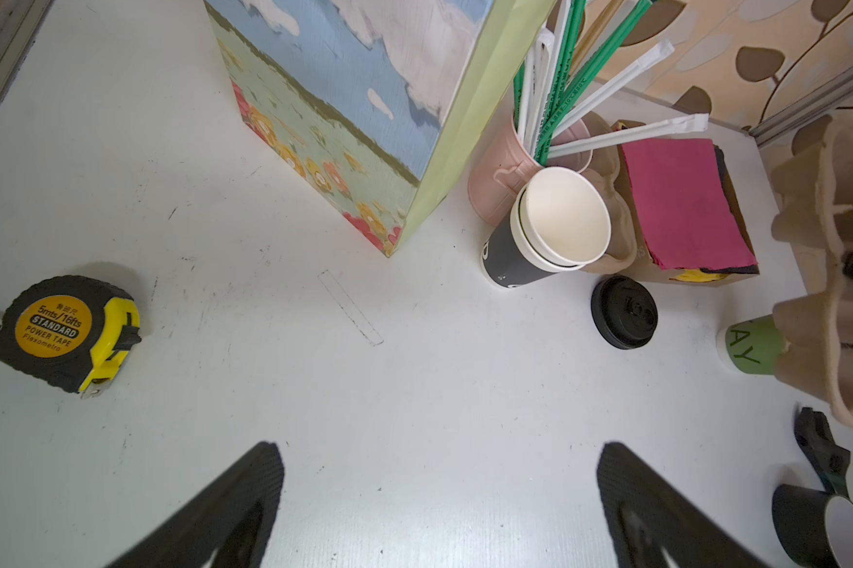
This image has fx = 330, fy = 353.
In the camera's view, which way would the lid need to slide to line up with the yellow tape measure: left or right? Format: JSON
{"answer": "left"}
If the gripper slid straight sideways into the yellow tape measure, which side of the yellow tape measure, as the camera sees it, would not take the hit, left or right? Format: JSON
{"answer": "left"}
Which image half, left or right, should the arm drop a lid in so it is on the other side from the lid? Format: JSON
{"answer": "left"}
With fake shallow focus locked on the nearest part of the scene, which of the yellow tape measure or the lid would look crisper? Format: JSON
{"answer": "the yellow tape measure"}
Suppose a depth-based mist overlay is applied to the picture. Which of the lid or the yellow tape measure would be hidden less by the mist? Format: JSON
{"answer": "the yellow tape measure"}
